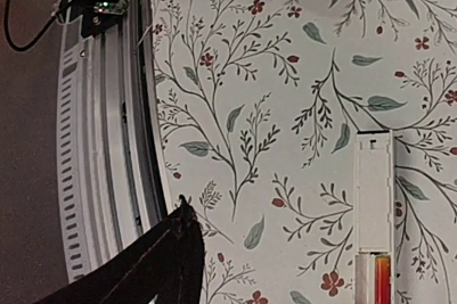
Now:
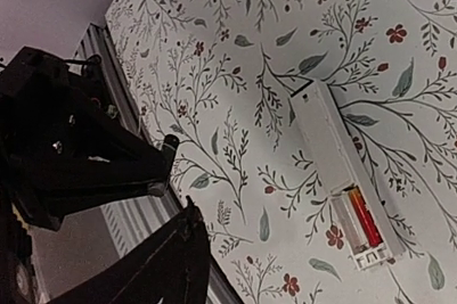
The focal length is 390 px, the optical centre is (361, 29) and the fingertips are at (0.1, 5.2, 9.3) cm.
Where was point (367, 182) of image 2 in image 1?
[394, 253]
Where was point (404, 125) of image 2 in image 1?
[451, 216]
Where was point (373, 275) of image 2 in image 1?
out of view
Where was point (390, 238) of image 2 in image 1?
out of view
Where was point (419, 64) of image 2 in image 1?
out of view
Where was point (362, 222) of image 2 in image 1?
[377, 291]
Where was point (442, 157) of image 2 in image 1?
out of view
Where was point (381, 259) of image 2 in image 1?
out of view
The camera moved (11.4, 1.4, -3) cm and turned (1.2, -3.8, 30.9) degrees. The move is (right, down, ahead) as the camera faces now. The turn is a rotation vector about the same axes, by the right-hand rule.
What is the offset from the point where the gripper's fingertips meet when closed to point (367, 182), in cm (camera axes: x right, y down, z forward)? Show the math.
Match in image 1: (394, 253)
Lens distortion: too large to triangulate
Depth by eye ~ 26.7 cm
Right of the camera ~ 0.4 cm
Down from the camera ~ 11.1 cm
Offset = (right, down, depth) - fingertips = (0.4, 11.1, 26.7) - (0.1, 5.2, 9.3) = (0.3, 5.9, 17.4) cm
Between the fingers? no
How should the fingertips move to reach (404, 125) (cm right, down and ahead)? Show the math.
Match in image 1: (451, 216)
Lens distortion: too large to triangulate
Depth by eye ~ 28.0 cm
Right of the camera ~ 3.1 cm
Down from the camera ~ 7.1 cm
Offset = (right, down, depth) - fingertips = (3.1, 7.1, 28.0) - (0.1, 5.2, 9.3) = (3.0, 1.9, 18.7) cm
Between the fingers? no
